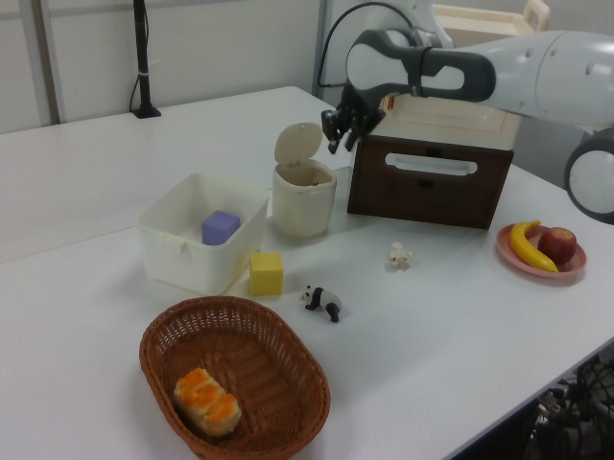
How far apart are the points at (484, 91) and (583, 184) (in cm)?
18.7
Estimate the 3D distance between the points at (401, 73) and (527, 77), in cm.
17.5
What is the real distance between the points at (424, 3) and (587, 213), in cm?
43.7
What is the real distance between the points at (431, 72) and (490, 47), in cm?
8.0
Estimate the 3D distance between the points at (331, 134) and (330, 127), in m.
0.02
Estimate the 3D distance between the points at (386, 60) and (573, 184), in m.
0.32
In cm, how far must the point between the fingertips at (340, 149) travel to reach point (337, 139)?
5.4
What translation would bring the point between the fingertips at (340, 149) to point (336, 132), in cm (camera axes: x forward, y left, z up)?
-5.0, 1.0, 2.6
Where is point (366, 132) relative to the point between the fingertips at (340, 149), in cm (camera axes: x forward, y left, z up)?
-2.3, -5.0, 3.1
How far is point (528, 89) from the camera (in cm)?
71.0
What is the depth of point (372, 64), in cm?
84.2
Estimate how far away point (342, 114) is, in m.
1.08
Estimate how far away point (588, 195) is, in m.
0.62
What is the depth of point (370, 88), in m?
0.87
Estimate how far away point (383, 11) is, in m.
0.92
